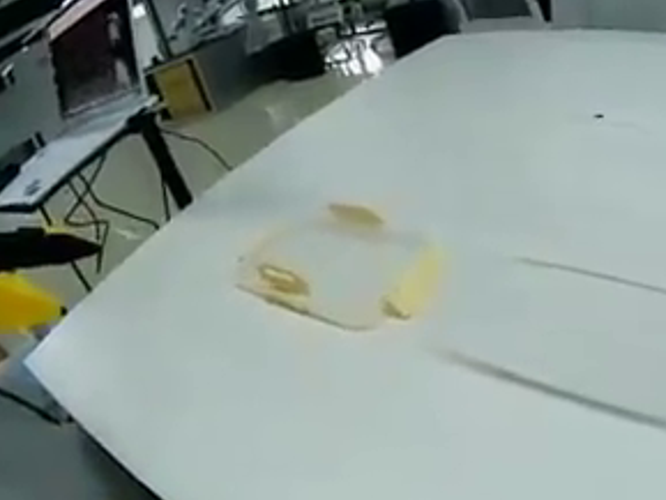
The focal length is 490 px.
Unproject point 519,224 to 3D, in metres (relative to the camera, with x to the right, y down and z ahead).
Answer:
(0.159, -0.024, 0.394)

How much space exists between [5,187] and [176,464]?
0.69m

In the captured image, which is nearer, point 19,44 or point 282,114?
point 282,114

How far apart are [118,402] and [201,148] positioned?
135.90 inches

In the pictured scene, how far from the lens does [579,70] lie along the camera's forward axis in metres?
0.70

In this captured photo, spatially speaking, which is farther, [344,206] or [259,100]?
[259,100]

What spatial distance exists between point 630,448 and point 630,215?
22.6 centimetres

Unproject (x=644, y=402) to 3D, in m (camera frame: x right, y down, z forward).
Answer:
(0.172, 0.082, 0.220)

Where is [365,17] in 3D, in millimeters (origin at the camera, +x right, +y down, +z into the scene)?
(283, -2478, 4717)

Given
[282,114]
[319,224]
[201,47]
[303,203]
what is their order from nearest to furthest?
[319,224], [303,203], [282,114], [201,47]

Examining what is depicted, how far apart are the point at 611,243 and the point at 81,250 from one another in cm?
40.6

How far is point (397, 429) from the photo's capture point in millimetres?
268

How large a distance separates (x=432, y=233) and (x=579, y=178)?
161 millimetres

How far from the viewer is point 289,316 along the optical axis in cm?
39.2

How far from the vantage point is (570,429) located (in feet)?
0.74

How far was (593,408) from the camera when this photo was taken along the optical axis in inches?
9.06

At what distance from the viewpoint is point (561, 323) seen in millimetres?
290

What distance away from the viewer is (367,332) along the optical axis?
0.34 metres

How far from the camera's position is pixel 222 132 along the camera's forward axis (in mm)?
3772

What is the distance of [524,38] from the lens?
3.226 feet

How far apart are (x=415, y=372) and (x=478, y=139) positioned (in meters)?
0.36

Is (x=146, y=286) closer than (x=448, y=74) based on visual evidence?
Yes

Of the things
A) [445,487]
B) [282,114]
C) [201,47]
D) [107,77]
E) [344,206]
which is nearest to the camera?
[445,487]
